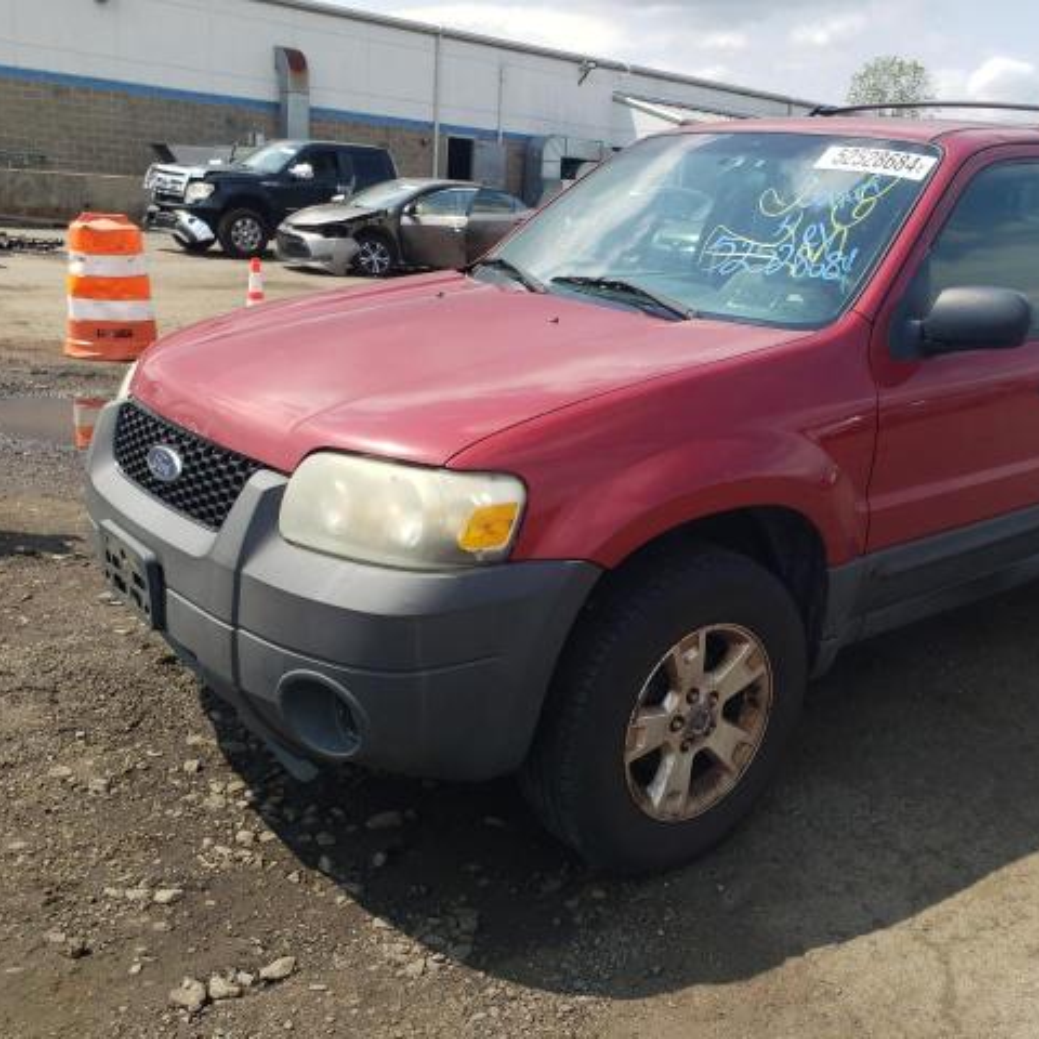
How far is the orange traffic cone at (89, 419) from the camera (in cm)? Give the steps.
Edge pixels: (99, 396), (77, 448)
True span ≈ 30.1 cm
Apparent span = √((99 − 77)² + (448 − 396)²) = 56 px
Focal length ≈ 1180 px
Depth = focal length × true span / apparent span = 1180 × 30.1 / 56 = 634.2 cm
